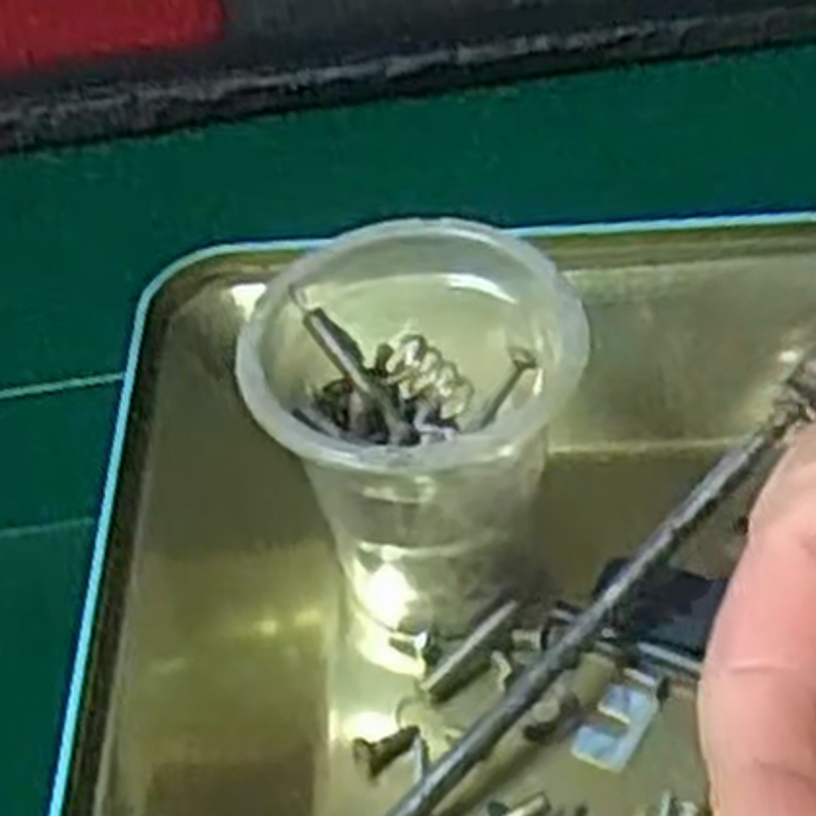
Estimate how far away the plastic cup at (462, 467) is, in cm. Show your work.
Opposite edges: (411, 218), (411, 635)
True size ≈ 8.5 cm
Size in pixels = 635 - 218 = 417 px
Focal length ≈ 1520 px
Distance from the camera = focal length · true size / size in pixels = 1520 · 8.5 / 417 = 31.0 cm
